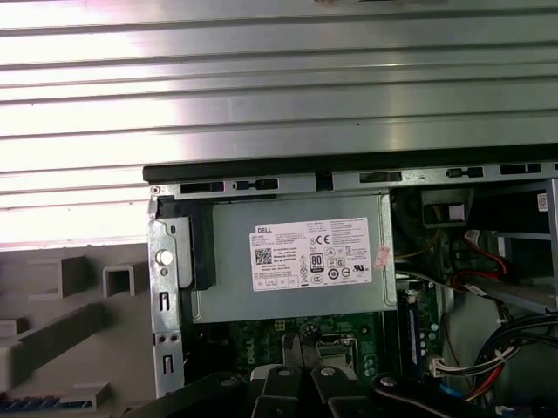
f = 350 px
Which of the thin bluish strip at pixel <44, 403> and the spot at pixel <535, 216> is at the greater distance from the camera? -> The thin bluish strip at pixel <44, 403>.
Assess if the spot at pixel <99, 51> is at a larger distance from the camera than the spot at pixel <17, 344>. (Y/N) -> Y.
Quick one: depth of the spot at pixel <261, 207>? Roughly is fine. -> 22 cm.
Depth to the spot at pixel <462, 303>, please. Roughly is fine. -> 37 cm.
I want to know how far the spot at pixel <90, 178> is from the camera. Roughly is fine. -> 38 cm.
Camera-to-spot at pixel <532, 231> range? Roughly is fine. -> 25 cm.
